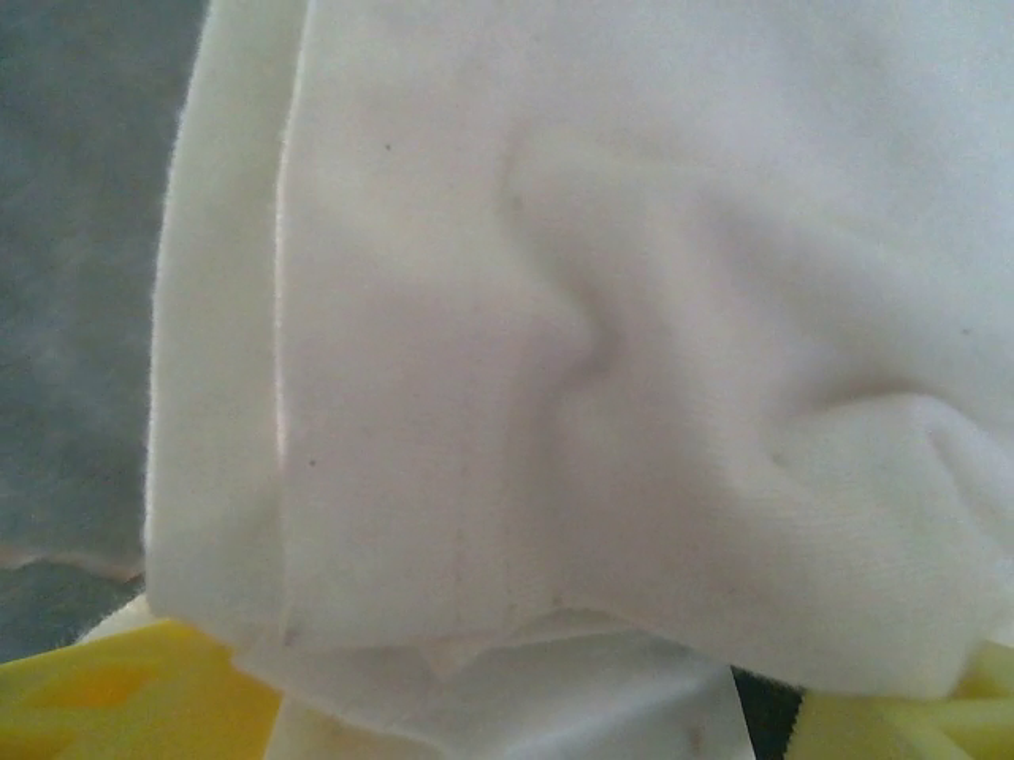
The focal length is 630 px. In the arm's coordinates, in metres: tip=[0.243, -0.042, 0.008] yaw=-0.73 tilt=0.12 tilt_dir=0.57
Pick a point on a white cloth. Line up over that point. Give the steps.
White cloth: at (587, 323)
Where the gripper would land: (507, 612)
Error right in the picture ≈ 0.010 m
Error up in the picture ≈ 0.046 m
Picture right, in the arm's axes = (cos(yaw), sin(yaw)) = (cos(-0.73), sin(-0.73)) = (0.745, -0.667)
Picture up, in the arm's axes = (-sin(yaw), cos(yaw)) = (0.667, 0.745)
Move = error right * picture right + error up * picture up = 0.010 * (0.745, -0.667) + 0.046 * (0.667, 0.745) = (0.038, 0.028) m
Goal = tip + move = (0.243, -0.042) + (0.038, 0.028) = (0.281, -0.014) m
Length of the move = sqrt(0.038^2 + 0.028^2) = 0.047 m
Lined up to begin with (within 0.02 m)? 0.047 >= 0.02, so no
